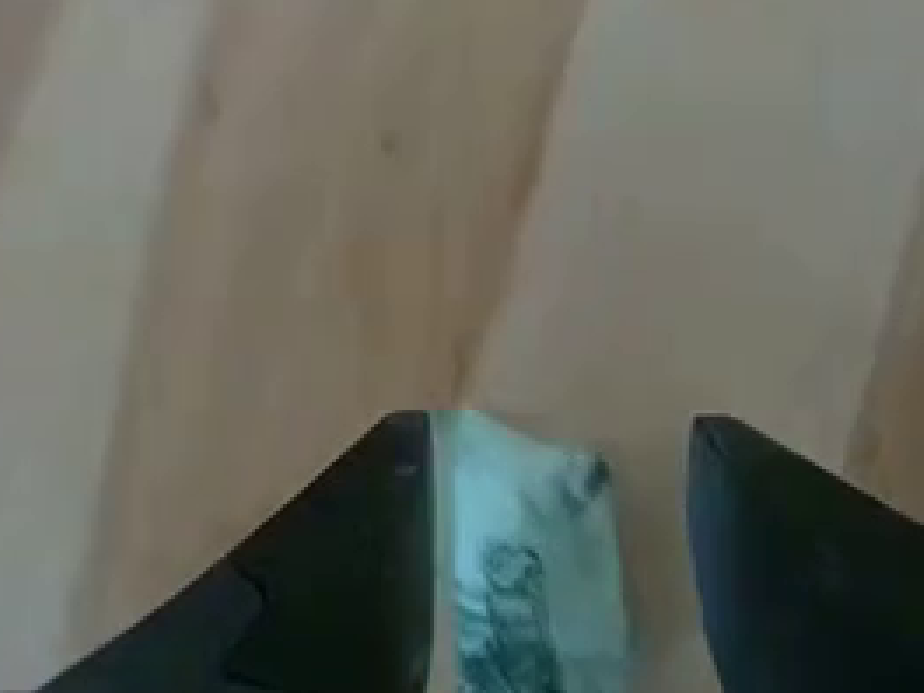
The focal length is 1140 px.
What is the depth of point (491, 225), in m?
0.133
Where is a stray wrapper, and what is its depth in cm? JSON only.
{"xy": [533, 558], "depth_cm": 13.1}
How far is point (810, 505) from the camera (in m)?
0.084
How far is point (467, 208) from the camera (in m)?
0.133
